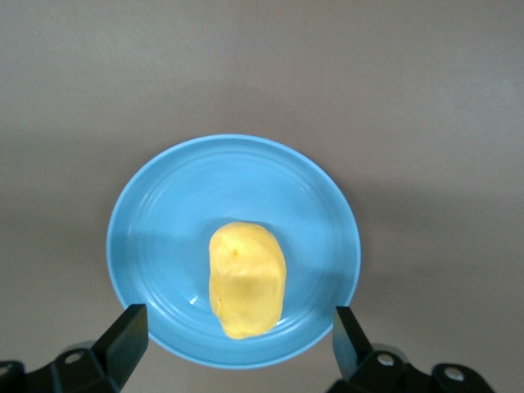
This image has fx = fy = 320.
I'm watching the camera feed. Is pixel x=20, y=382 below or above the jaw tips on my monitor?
below
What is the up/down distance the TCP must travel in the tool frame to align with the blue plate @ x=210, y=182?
up by 62 millimetres
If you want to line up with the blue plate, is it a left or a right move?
left
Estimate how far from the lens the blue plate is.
251 millimetres
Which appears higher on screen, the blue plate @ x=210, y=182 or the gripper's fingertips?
the blue plate @ x=210, y=182
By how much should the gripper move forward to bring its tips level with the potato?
65 millimetres
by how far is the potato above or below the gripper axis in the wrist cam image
up by 10 millimetres
